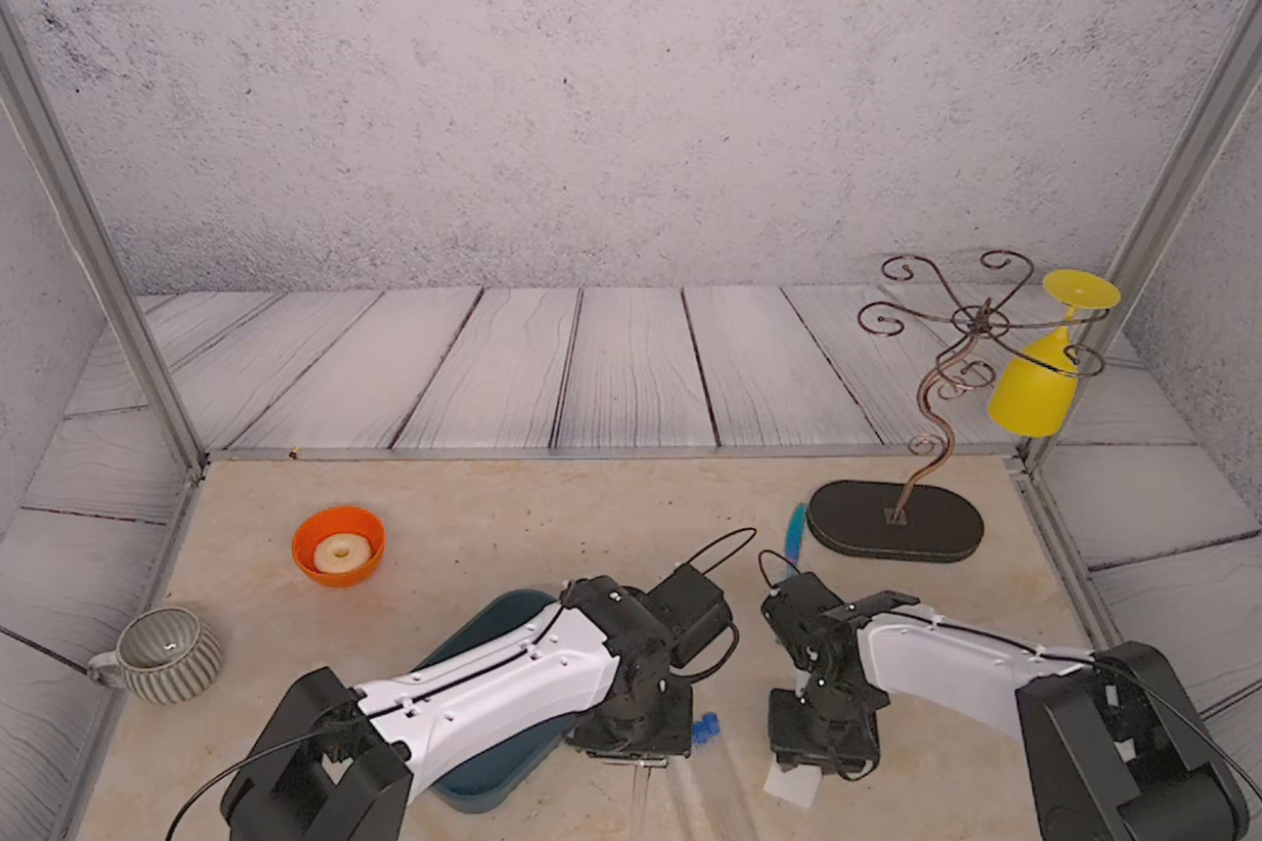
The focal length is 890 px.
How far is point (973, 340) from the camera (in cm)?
92.9
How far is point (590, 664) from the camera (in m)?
0.593
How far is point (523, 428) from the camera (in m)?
1.242
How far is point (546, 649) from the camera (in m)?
0.585
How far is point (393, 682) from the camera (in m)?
0.526
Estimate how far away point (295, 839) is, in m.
0.495
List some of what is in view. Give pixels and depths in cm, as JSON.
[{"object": "cream ring donut", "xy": [344, 551], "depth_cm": 108.3}, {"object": "orange plastic bowl", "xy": [337, 547], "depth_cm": 108.6}, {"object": "yellow plastic goblet", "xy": [1018, 393], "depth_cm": 96.0}, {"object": "black metal scroll stand", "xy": [873, 520], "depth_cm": 113.9}, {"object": "grey striped ceramic mug", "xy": [164, 655], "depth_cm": 102.1}]
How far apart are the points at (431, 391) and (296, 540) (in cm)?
27.4
